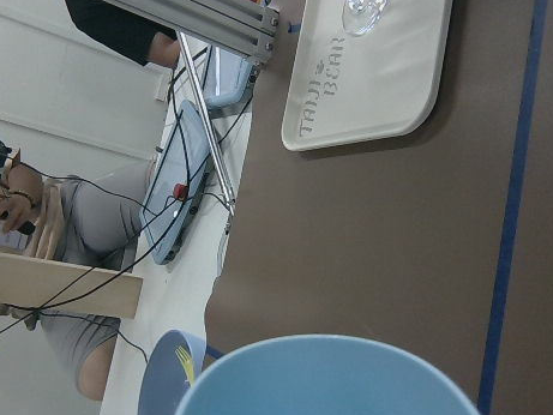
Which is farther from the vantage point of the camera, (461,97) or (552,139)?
(461,97)

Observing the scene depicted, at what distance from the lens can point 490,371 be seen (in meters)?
0.349

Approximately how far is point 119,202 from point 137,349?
0.438m

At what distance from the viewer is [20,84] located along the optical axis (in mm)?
2340

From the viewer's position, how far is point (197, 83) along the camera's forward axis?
108.1cm

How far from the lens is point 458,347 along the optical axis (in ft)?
1.224

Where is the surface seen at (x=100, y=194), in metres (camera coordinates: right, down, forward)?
(-0.468, -0.033, 1.482)

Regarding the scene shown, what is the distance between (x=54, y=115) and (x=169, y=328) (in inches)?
65.44

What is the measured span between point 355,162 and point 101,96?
2.221 meters

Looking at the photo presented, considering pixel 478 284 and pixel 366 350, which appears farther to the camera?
pixel 478 284

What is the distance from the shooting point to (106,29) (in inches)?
62.70

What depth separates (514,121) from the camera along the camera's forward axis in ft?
1.236

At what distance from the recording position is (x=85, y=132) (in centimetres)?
246.9

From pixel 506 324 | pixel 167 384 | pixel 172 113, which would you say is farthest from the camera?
pixel 172 113

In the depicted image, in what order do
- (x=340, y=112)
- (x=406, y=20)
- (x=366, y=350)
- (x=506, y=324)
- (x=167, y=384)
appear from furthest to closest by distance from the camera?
(x=167, y=384) > (x=340, y=112) > (x=406, y=20) > (x=506, y=324) > (x=366, y=350)

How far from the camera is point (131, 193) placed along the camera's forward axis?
1436 millimetres

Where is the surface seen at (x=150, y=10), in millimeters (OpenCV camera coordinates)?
(-142, -223, 633)

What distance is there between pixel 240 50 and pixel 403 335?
418 millimetres

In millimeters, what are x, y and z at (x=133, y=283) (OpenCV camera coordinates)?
(-316, 169, 1238)

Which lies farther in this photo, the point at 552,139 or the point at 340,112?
the point at 340,112

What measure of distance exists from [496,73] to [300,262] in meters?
0.253

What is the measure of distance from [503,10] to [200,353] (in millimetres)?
538

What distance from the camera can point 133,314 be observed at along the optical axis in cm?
123.9
